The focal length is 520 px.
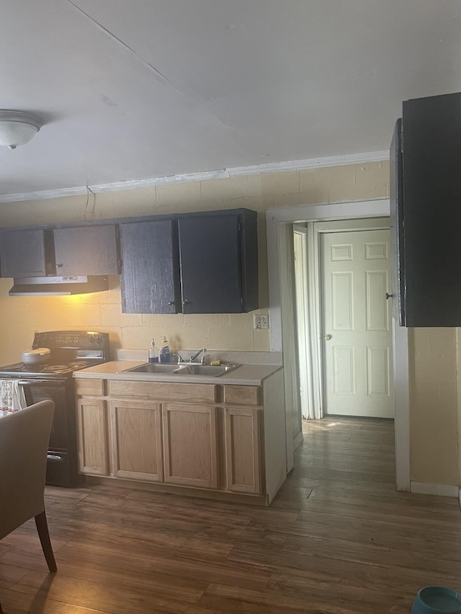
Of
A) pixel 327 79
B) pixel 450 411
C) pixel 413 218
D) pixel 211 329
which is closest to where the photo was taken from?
pixel 413 218

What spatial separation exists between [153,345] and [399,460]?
2043 millimetres

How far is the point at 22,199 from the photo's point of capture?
187 inches

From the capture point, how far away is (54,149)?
3.22m

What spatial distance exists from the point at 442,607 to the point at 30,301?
397 centimetres

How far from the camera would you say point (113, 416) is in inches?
151

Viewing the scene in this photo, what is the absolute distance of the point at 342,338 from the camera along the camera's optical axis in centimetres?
547

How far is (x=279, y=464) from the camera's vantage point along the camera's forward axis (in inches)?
149

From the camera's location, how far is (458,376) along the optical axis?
3388mm

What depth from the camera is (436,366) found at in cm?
355

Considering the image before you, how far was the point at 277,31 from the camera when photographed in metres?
1.80

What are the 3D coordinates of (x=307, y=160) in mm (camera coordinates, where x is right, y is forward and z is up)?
(554, 3761, 1053)

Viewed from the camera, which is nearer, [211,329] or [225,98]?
[225,98]

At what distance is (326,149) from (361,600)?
8.64 feet

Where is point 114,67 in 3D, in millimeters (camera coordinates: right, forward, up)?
(-451, 2025, 934)

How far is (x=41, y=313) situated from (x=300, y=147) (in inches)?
110

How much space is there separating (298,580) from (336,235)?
3.51m

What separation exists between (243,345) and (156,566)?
176 centimetres

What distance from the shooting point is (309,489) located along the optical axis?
12.4 feet

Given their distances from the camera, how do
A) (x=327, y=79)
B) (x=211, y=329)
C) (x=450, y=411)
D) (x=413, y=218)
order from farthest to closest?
(x=211, y=329), (x=450, y=411), (x=327, y=79), (x=413, y=218)

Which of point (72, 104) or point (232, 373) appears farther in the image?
point (232, 373)

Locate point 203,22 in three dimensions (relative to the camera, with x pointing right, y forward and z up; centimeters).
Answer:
(-9, 171, 93)

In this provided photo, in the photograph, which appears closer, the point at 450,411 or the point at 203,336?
the point at 450,411
